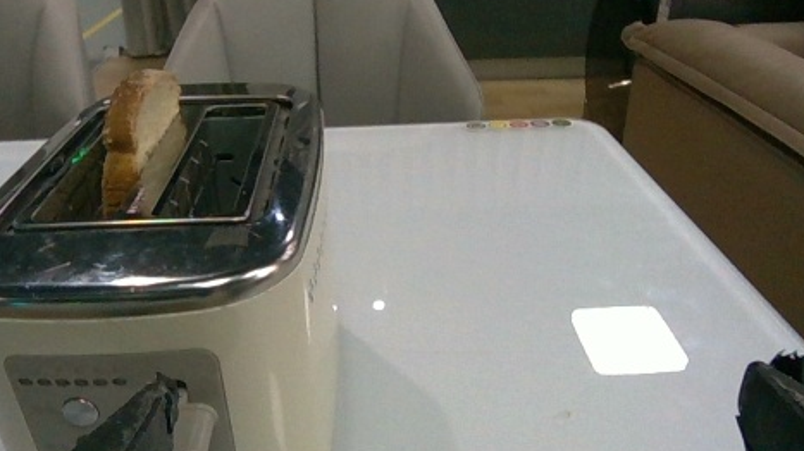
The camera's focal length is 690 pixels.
- L/R of the bread at column 143, row 140 w.r.t. gripper: Left.
- tool tip to the toaster at column 150, row 329: 17.5 cm.
- gripper advance needed to reach the bread at column 143, row 140: 24.2 cm.
